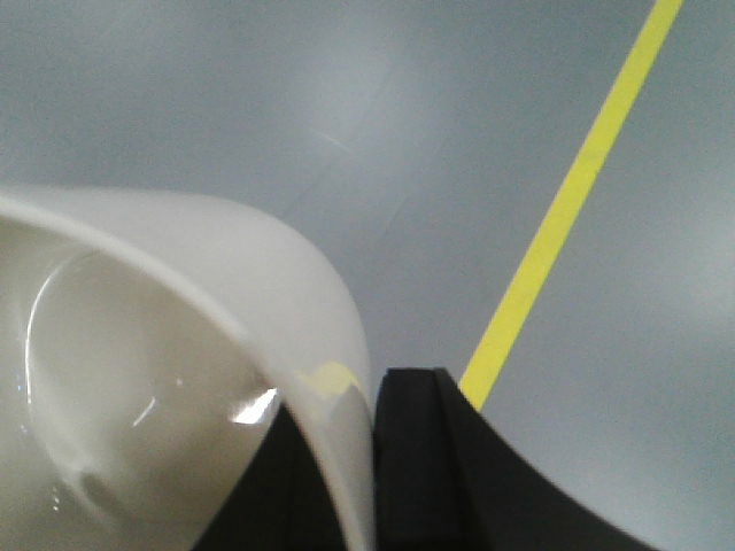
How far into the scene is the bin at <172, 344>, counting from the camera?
15.6 cm
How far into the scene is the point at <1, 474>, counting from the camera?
19.0 cm
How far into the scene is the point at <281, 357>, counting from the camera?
9.2 cm
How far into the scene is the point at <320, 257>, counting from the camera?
15.0 cm
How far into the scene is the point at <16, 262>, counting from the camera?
13.2 cm
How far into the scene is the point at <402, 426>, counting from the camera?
9.3 cm
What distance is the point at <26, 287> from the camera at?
13.9 cm
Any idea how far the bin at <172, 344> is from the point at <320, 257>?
4.8 cm
